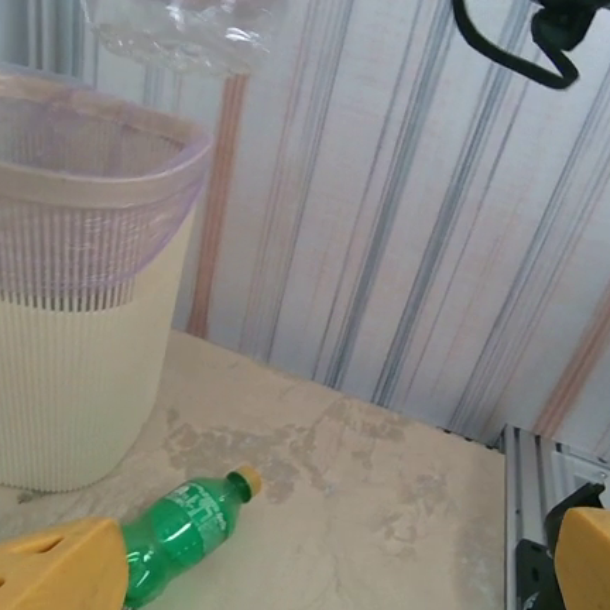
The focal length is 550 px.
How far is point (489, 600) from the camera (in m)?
0.512
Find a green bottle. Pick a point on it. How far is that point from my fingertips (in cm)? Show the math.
Where the fingertips would meet: pixel (336, 536), depth ≈ 9.4 cm
Green bottle: pixel (188, 523), depth ≈ 43.2 cm
Ahead = object depth - fingertip depth = 43.2 - 9.4 = 33.8 cm
Right of the fingertips ≈ -11.4 cm
Down from the fingertips ≈ 11.4 cm
Straight-line distance = √(ahead² + right² + down²) = √(33.8² + (-11.4)² + 11.4²) = 37.4 cm
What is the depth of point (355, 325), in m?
0.770
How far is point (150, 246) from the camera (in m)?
0.390
